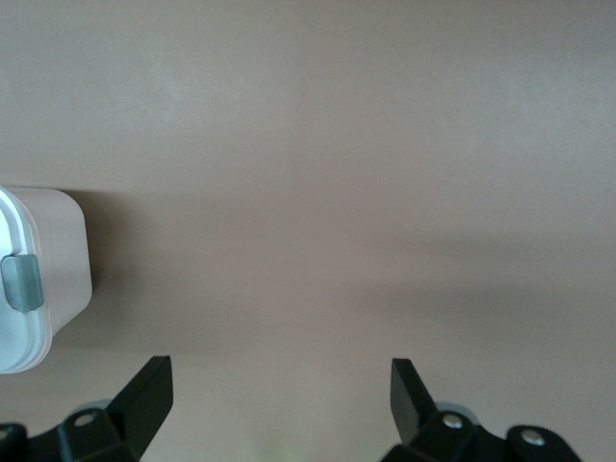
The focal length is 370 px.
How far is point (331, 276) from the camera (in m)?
0.567
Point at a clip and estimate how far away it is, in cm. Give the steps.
Pixel: (21, 283)
Endpoints: (16, 255), (28, 311)
Size in the image = sqrt((28 - 16)^2 + (311 - 255)^2) = 57 px
True size ≈ 6.4 cm
Distance from the camera = focal length * true size / size in the image = 370 * 6.4 / 57 = 41.5 cm
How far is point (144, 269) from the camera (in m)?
0.573
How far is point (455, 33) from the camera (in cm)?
48.8
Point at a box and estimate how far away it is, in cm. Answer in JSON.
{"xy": [59, 249], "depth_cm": 47.6}
